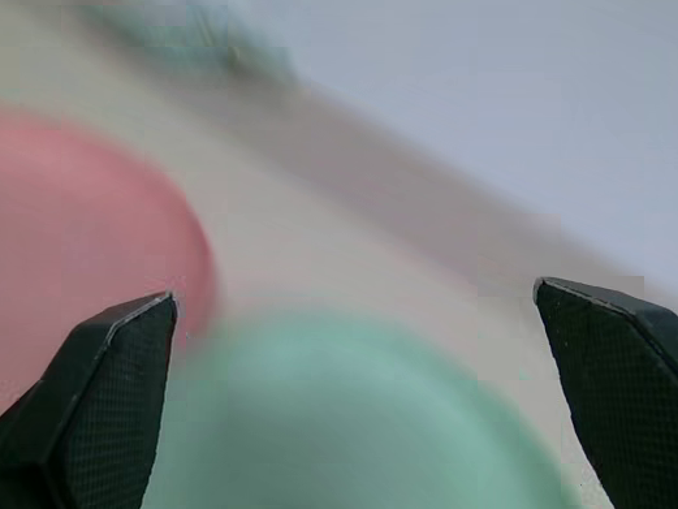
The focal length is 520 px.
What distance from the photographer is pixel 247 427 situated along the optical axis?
0.668 ft

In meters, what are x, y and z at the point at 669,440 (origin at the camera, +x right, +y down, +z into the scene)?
(0.043, 0.024, 0.068)

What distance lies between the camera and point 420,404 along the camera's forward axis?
0.851 ft

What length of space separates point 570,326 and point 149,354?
0.240 feet

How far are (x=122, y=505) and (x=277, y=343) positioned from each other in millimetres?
171

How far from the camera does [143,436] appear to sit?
79 mm

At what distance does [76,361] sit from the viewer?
6.5cm

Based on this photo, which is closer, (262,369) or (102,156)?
(262,369)

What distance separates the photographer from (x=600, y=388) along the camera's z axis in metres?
0.083

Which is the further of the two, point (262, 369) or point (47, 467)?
point (262, 369)

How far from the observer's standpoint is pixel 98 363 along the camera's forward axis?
6.5 cm

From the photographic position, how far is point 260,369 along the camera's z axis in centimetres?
22.7

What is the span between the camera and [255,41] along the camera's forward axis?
56.8cm

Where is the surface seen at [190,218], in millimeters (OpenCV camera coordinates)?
(-79, -19, 270)

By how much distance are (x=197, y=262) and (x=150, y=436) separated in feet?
0.578

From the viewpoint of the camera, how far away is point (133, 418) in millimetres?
75

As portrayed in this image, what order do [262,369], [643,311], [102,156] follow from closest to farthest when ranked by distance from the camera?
[643,311] < [262,369] < [102,156]

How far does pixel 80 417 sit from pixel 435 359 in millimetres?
236

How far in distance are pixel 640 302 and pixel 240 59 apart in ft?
1.583

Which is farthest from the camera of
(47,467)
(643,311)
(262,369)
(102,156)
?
(102,156)

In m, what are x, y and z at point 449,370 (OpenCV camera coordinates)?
(0.059, 0.062, 0.276)

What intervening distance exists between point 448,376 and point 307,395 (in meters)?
0.083

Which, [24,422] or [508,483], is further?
[508,483]
